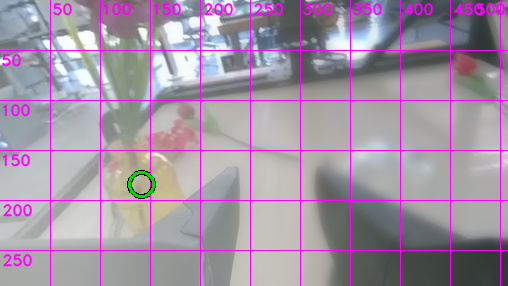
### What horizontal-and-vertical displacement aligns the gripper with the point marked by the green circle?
11.3cm left, 8.4cm down

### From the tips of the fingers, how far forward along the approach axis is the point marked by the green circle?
13.9cm

